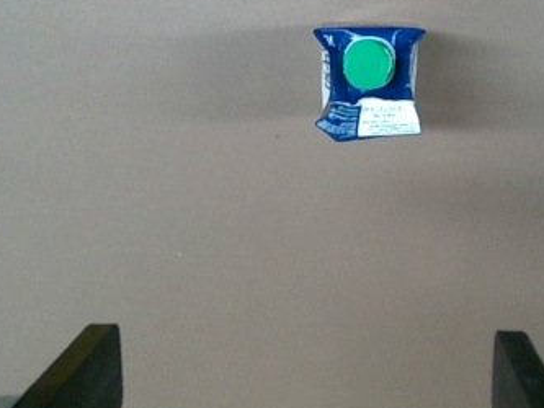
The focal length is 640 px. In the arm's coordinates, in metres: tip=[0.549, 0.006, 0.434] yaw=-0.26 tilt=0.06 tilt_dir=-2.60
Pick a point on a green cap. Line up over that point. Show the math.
Green cap: pixel (370, 57)
Going straight down, the gripper lands at: (356, 131)
Gap right in the picture ≈ 0.016 m
Gap up in the picture ≈ 0.073 m
Picture right, in the arm's axes = (cos(yaw), sin(yaw)) = (cos(-0.26), sin(-0.26)) = (0.966, -0.257)
Picture up, in the arm's axes = (-sin(yaw), cos(yaw)) = (0.257, 0.966)
Move = gap right × picture right + gap up × picture up = 0.016 × (0.966, -0.257) + 0.073 × (0.257, 0.966) = (0.034, 0.066) m
New position = tip + move = (0.549, 0.006) + (0.034, 0.066) = (0.583, 0.072) m
Distance to move = √(0.034² + 0.066²) = 0.074 m
Lined up before the move (within 0.02 m)? 0.074 ≥ 0.02, so no
